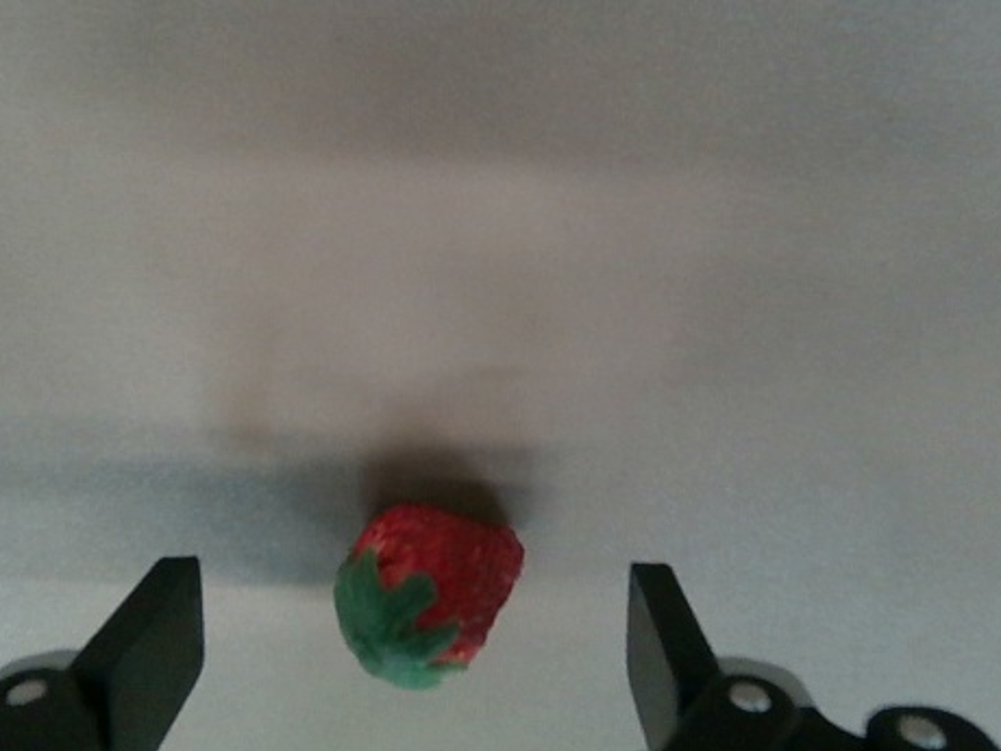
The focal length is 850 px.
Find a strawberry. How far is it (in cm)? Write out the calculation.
Location: (425, 582)
Endpoints: (377, 676), (456, 517)
Size in pixels = sqrt((456 - 377)^2 + (676 - 517)^2) = 178 px
Physical size: about 3.2 cm
Distance from the camera = focal length * physical size / size in pixels = 850 * 3.2 / 178 = 15.3 cm
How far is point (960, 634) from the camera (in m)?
0.21
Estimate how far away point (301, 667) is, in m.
0.19
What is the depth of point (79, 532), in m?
0.17
